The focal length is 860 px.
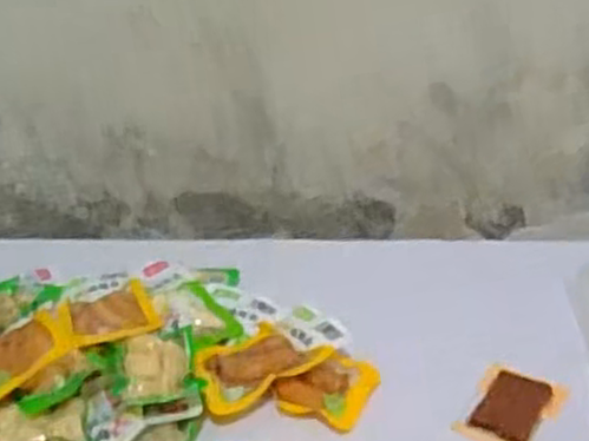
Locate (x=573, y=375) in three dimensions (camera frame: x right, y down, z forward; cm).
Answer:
(23.8, 13.0, 72.6)

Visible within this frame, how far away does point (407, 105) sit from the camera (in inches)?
40.55

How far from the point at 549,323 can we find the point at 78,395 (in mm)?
417

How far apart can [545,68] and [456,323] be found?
35.8 centimetres

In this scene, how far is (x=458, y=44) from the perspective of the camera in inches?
38.94

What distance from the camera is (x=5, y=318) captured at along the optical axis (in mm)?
781

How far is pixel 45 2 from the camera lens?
1050mm

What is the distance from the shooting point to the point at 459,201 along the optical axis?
108.8cm

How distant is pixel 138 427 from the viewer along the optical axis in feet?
2.155

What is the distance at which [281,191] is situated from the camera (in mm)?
1098

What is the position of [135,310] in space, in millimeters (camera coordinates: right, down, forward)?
(-142, 79, 782)

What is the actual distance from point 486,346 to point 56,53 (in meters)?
0.644

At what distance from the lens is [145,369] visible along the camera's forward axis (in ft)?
2.253

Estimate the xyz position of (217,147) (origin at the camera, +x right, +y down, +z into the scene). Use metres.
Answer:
(-0.095, -0.094, 1.080)

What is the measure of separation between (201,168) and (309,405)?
0.464m

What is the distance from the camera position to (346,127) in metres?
1.048

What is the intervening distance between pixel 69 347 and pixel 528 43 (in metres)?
0.612
